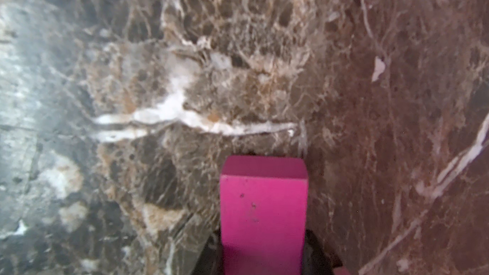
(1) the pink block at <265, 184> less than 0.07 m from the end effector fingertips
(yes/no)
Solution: Yes.
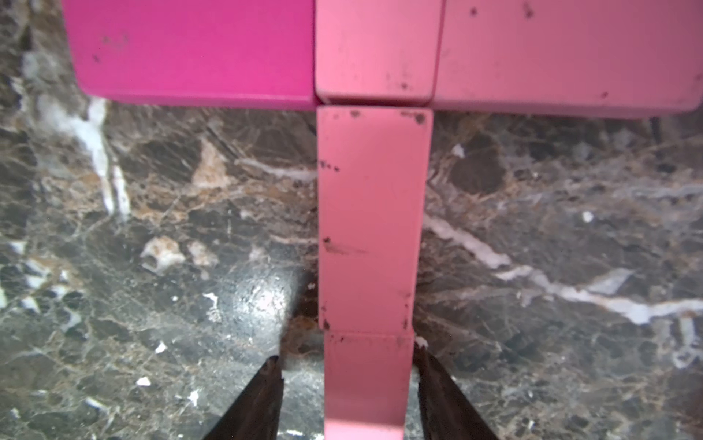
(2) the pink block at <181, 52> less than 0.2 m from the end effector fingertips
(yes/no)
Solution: Yes.
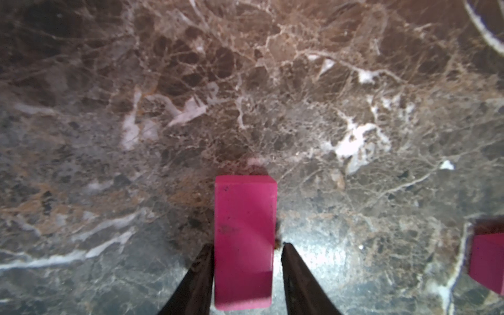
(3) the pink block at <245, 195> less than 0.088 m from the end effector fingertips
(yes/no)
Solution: Yes.
